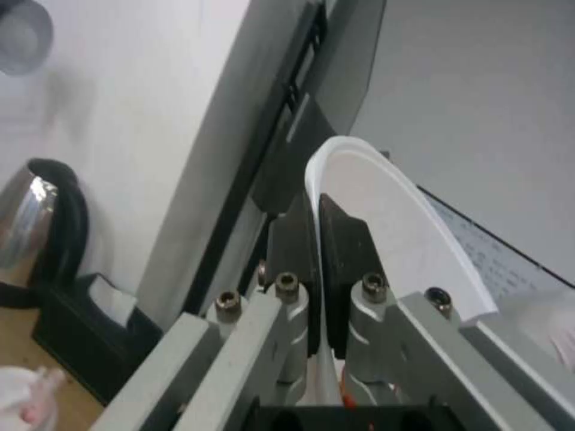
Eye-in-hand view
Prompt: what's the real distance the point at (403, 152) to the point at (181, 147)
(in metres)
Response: ~2.09 m

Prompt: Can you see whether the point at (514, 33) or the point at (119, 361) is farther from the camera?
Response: the point at (514, 33)

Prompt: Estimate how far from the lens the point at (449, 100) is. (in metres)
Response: ~2.32 m

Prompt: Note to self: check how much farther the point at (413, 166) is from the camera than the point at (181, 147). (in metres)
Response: ~1.68 m

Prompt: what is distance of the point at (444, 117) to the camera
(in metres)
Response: ~2.32 m

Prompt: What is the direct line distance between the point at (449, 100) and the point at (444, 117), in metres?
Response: ~0.11 m

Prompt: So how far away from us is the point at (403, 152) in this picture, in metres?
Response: ~2.37 m

